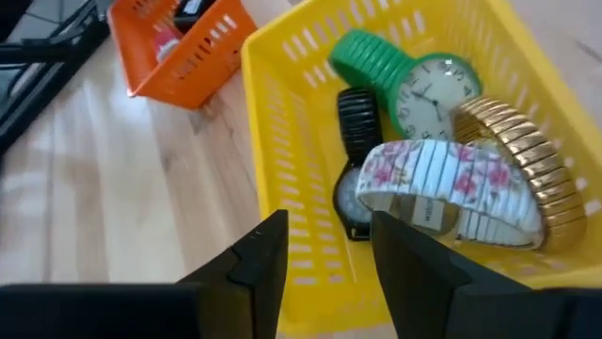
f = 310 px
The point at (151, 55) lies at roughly 287mm from the camera.
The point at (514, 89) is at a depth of 114mm.
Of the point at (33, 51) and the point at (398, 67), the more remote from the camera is the point at (33, 51).
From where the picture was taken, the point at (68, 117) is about 423mm away.
